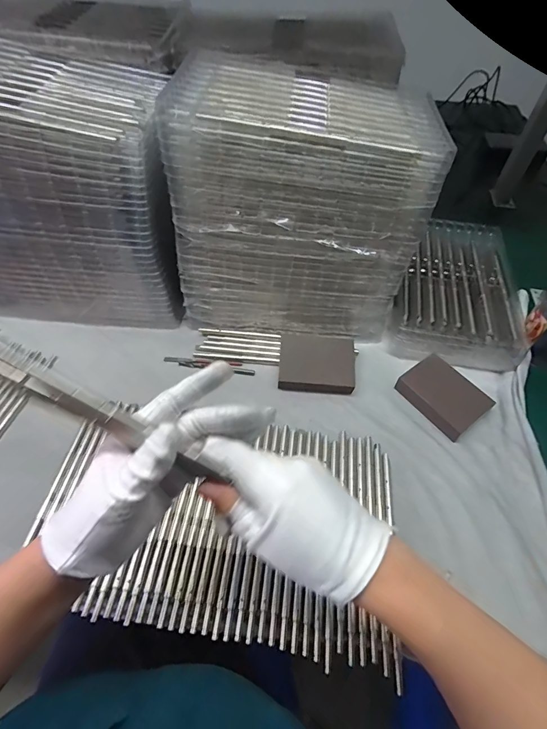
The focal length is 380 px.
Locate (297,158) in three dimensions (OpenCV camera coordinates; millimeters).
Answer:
(23, -197, 364)

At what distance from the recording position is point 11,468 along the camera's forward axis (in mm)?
435

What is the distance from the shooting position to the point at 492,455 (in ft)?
1.441

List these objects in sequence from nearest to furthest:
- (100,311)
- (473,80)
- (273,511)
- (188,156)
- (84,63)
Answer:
1. (273,511)
2. (188,156)
3. (84,63)
4. (100,311)
5. (473,80)

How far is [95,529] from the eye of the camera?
0.217m

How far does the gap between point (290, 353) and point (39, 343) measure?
38.3 cm

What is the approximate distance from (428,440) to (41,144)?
52.2cm

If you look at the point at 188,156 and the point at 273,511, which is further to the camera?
the point at 188,156

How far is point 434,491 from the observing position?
1.363ft

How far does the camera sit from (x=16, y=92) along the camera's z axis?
38.7 cm

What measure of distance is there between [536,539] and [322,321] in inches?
13.40

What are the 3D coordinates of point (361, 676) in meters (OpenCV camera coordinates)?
(0.192, 0.680, 0.828)

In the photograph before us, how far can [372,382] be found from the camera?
0.505 m

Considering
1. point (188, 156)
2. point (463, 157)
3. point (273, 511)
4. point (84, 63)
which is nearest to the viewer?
point (273, 511)

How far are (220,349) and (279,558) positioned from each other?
1.136 ft

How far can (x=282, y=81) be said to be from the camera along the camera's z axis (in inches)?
16.67

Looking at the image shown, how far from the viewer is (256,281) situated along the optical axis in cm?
48.2

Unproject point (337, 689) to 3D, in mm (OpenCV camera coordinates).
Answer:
(142, 725, 846)

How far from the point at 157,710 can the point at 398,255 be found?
1.473 ft

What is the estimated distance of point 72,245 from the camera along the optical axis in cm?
46.0

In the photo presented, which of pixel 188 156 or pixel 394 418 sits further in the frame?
pixel 394 418

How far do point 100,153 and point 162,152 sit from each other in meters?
0.063

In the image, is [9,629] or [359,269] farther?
[359,269]
